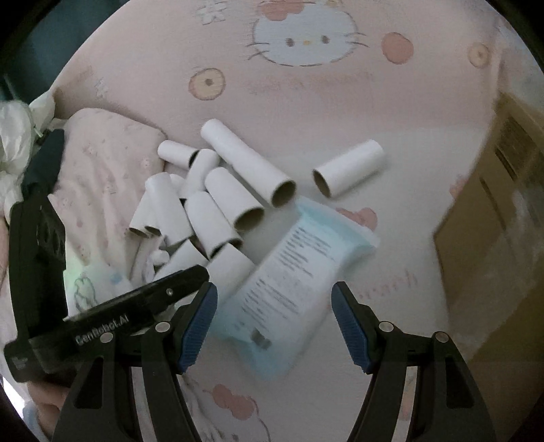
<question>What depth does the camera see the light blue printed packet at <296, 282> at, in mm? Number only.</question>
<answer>177</answer>
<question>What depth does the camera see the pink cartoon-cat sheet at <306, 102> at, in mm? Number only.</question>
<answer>304</answer>
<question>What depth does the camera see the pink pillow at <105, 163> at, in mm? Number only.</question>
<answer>289</answer>
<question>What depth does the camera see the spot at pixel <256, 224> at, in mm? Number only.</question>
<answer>268</answer>
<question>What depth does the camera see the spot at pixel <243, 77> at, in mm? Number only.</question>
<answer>282</answer>
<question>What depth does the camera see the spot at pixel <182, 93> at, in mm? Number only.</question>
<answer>299</answer>
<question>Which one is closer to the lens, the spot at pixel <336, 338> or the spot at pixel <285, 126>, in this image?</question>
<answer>spot at pixel <336, 338></answer>
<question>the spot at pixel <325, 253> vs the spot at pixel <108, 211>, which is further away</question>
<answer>spot at pixel <108, 211></answer>
